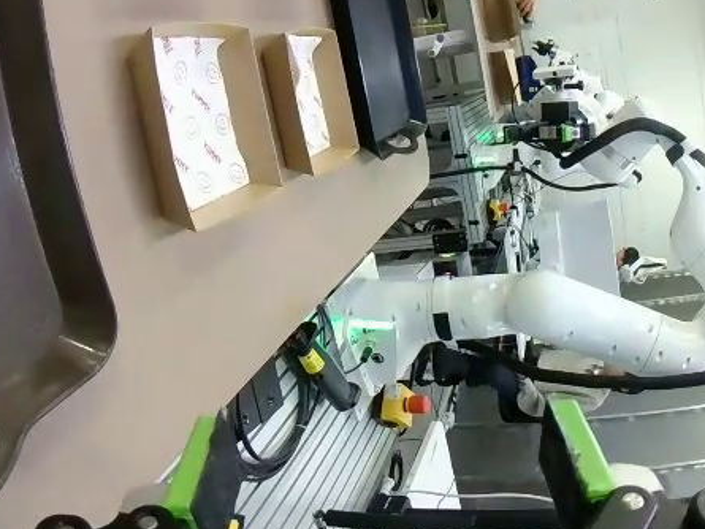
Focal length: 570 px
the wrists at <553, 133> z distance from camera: 91.9 centimetres
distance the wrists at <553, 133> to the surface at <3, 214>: 86.1 centimetres
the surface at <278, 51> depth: 52.1 centimetres
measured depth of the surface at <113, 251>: 35.3 centimetres
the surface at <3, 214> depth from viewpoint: 27.0 centimetres
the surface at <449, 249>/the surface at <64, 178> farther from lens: The surface at <449, 249>
